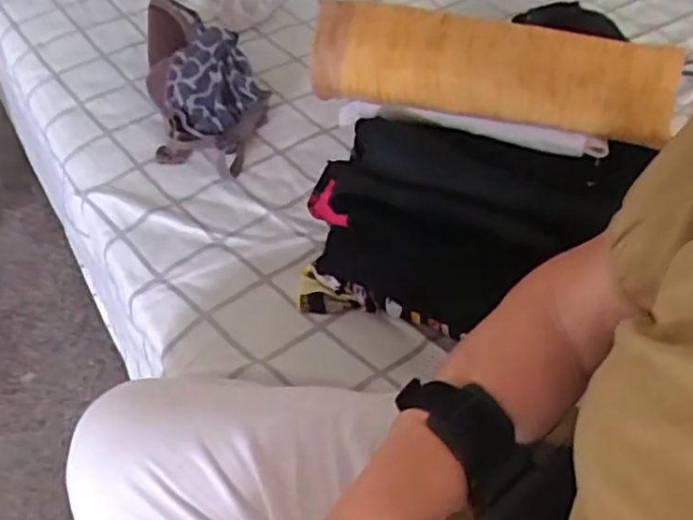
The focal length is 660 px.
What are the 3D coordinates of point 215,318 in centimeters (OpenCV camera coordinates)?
(-11.3, 5.1, 57.0)

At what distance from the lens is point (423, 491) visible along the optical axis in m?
0.322

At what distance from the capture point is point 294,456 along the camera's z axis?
1.303 feet

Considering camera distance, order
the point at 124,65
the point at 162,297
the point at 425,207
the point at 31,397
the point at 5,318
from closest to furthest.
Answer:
the point at 425,207, the point at 162,297, the point at 124,65, the point at 31,397, the point at 5,318

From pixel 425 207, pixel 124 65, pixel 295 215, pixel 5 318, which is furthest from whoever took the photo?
pixel 5 318

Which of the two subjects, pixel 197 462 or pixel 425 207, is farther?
pixel 425 207

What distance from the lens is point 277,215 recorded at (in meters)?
0.655

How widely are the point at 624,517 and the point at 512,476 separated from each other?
109 mm

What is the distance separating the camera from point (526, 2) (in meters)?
1.077

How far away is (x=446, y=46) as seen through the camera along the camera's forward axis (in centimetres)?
54.8

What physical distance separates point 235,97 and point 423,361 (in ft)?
1.164

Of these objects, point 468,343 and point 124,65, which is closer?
point 468,343

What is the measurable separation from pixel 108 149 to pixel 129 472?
1.357ft

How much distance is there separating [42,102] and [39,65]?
83 mm

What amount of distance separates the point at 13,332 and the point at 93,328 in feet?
0.431

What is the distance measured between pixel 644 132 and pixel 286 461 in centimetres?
38.2

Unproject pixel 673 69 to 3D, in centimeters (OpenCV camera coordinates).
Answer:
(26.8, -15.6, 54.1)

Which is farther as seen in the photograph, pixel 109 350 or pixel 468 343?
pixel 109 350

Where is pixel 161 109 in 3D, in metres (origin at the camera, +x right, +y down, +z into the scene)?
(-0.204, -0.166, 0.726)

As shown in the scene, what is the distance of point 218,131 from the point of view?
0.693m

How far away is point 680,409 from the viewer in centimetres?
22.5

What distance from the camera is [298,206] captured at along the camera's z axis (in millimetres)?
667

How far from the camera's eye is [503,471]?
34.7cm
